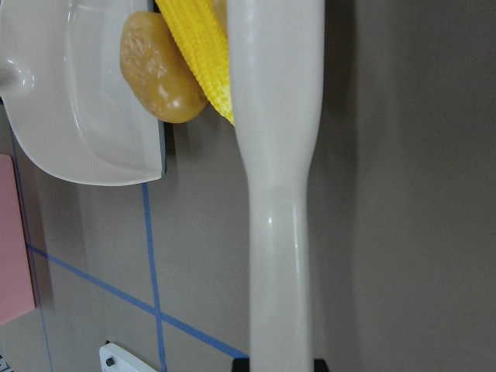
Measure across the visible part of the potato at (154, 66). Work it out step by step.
True size ≈ 8.4 cm
Edge pixels: (128, 18), (183, 121)
Size in the image = sqrt((183 - 128)^2 + (121 - 18)^2) = 117 px
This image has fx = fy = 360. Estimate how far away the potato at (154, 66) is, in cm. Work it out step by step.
Distance = focal length * true size / size in the image = 360 * 8.4 / 117 = 25.8 cm
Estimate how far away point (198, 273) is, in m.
0.338
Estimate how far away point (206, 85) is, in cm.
22.7
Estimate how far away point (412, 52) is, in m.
0.185
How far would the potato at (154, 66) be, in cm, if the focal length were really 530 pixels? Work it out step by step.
Distance = focal length * true size / size in the image = 530 * 8.4 / 117 = 38.1 cm
